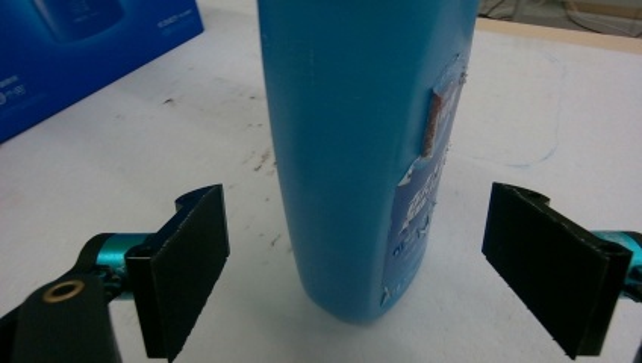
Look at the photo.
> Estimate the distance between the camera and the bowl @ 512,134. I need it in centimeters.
Not in this picture.
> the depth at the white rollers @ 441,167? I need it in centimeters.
Not in frame.
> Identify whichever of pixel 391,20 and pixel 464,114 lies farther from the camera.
Pixel 464,114.
